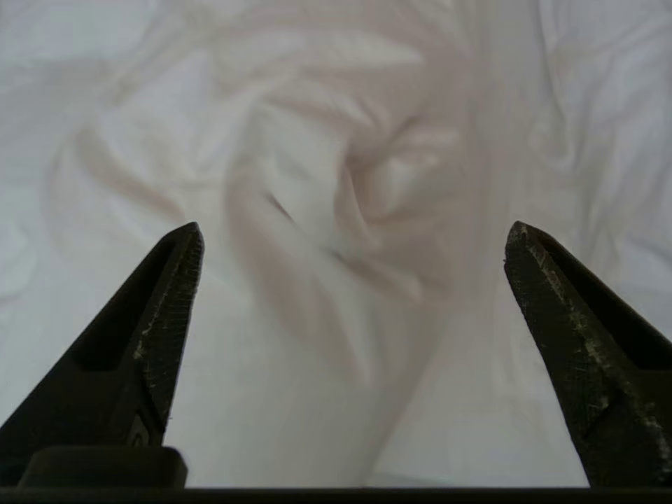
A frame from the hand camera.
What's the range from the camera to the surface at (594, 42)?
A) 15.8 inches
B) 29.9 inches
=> A
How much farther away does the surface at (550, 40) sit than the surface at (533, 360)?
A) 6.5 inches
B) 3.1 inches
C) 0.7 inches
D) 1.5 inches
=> B
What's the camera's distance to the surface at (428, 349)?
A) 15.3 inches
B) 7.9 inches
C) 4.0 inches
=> A
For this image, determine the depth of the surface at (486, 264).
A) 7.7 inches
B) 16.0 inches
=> B
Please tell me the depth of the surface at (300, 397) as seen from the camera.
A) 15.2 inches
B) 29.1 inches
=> A
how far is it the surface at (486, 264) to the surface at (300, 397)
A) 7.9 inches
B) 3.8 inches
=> A
